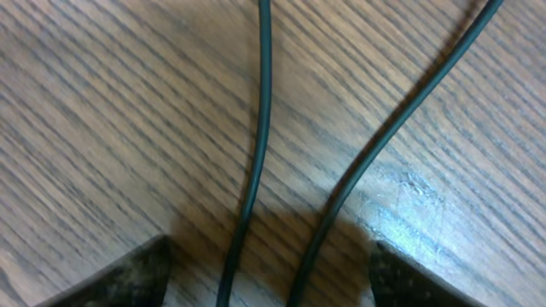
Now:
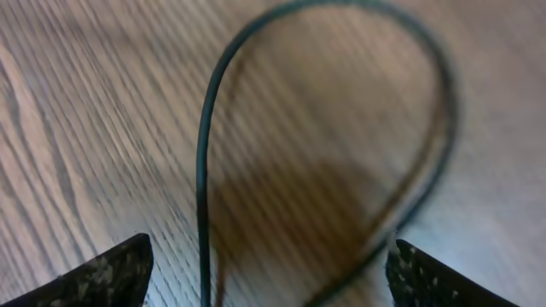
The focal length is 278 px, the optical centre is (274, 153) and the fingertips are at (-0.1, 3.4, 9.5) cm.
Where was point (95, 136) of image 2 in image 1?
[13, 197]
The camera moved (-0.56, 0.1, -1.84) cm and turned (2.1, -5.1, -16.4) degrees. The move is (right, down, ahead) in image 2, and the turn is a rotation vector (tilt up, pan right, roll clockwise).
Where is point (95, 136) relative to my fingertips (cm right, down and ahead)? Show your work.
Match in image 1: (13, 197)
Lens distortion: small
Without the rotation = (13, 197) rotated by (-2.1, 5.1, 16.4) degrees = (53, 137)
Shift in x = 53 − 95 = -42 px
Pixels from centre = 53 − 274 = -221 px
Depth = (focal length × move right − pixels from centre × move ahead) / shift = (278 × (-0.56) − (-221) × (-1.84)) / (-42) = (-155.68 − 406.64) / (-42) = -562.32 / (-42) = 13.4 cm
Right of the camera = (x − centre x) × depth / focal length = (95 − 274) × 13.4 / 278 = -8.6 cm
Down from the camera = (y − centre y) × depth / focal length = (136 − 153) × 13.4 / 278 = -0.8 cm
From the fingertips = (right, down, depth) − fingertips = (-8.6, -0.8, 13.4) − (-0.1, 3.4, 9.5) = (-8.5, -4.2, 3.9) cm
Would the fingertips close on that exact spot? no
